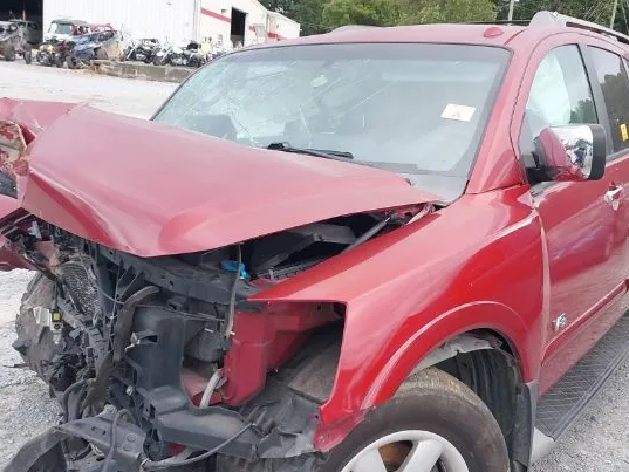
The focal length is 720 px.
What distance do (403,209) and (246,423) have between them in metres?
0.83

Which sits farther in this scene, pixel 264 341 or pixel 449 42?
pixel 449 42

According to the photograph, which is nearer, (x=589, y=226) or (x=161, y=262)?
(x=161, y=262)

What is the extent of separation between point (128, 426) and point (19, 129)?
4.27 ft

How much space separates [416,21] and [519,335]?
54.6 metres

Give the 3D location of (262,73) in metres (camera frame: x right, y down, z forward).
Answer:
(-0.25, -0.79, 3.58)

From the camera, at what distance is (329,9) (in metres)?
70.0

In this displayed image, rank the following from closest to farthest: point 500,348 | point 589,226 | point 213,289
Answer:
point 213,289 < point 500,348 < point 589,226

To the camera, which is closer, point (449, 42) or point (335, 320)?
point (335, 320)

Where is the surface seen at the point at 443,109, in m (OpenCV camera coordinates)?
(0.52, -0.51, 2.91)

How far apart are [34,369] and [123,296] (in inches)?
45.8

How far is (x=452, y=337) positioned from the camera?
2.29 meters

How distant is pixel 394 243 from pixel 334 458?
2.19 ft

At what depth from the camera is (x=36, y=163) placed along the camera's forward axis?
2.42 m

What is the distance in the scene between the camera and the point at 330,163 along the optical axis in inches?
94.9

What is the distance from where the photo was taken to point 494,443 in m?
2.37

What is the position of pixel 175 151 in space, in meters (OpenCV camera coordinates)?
(-0.43, -0.26, 2.31)

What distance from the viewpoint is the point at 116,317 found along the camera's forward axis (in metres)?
2.21

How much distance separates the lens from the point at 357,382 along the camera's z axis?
6.22 feet

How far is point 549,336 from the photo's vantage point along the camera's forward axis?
292cm

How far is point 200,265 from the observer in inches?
83.6

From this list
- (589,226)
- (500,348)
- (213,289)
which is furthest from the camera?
(589,226)

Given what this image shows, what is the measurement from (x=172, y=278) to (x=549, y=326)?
1620 mm
